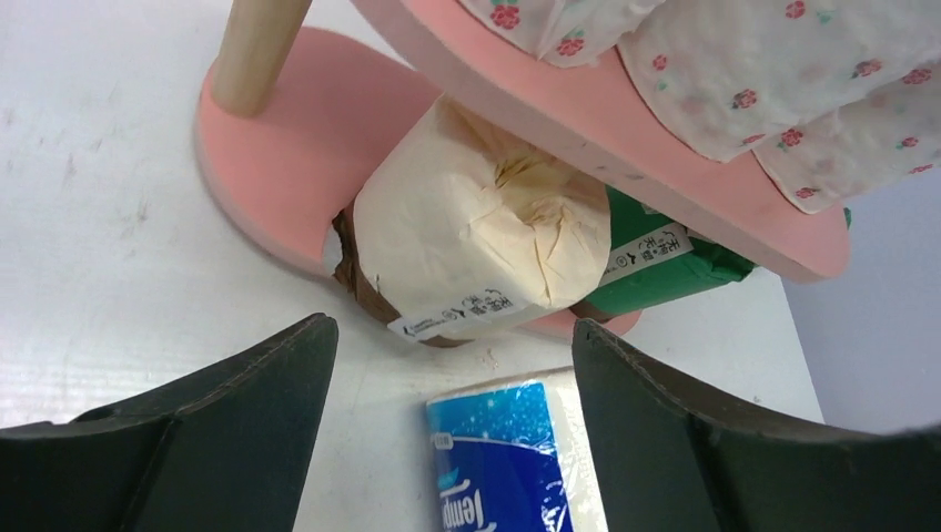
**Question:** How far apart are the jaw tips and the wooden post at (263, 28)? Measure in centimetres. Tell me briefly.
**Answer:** The wooden post at (263, 28) lies roughly 17 cm from the fingertips.

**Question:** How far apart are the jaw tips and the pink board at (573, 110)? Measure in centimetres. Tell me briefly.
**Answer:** The pink board at (573, 110) lies roughly 9 cm from the fingertips.

